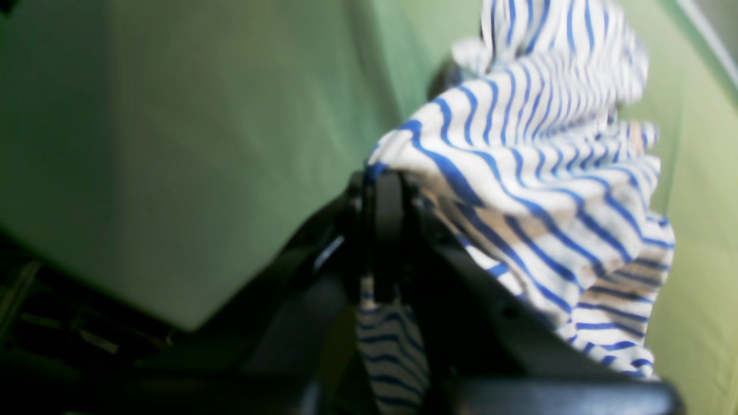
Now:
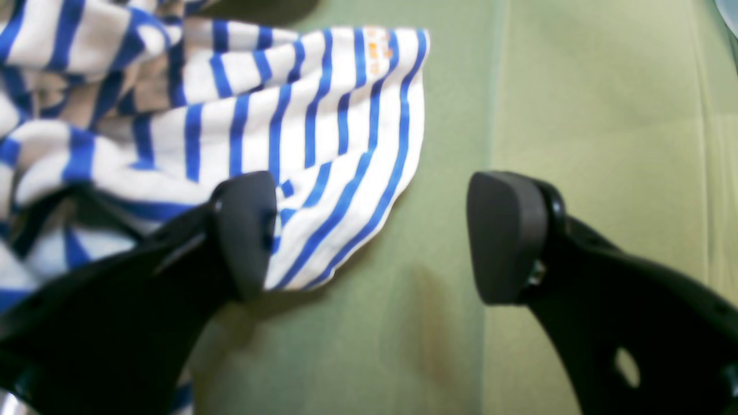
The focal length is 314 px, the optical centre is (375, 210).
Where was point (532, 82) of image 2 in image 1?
[688, 203]
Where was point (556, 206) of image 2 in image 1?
moved
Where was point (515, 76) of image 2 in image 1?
[680, 197]
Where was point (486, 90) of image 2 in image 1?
[666, 199]
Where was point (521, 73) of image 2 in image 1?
[683, 197]
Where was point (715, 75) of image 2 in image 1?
out of view
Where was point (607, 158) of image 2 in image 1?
[721, 260]
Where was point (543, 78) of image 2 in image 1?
[694, 203]
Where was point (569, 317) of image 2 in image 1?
on the gripper
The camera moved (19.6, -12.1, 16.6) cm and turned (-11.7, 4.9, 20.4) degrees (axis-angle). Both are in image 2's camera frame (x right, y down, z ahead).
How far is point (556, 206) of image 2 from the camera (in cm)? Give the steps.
Match in image 1: it moved, so can't triangulate
Depth ≈ 7.6 cm
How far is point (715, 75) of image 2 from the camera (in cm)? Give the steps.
Match in image 1: out of view, so can't triangulate
Depth ≈ 28.8 cm
